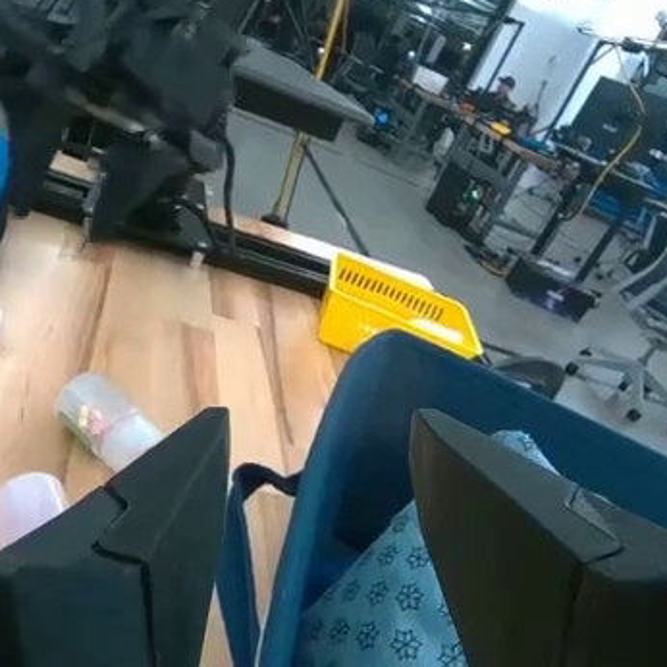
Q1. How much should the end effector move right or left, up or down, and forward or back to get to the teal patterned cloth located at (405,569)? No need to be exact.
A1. Right 2 in, down 5 in, forward 4 in

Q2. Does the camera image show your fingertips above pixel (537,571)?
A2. Yes

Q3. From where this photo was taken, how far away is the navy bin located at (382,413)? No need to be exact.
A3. 13 in

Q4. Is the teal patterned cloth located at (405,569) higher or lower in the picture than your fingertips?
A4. Lower

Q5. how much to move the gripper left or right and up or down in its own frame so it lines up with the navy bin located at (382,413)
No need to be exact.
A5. Right 2 in, down 4 in

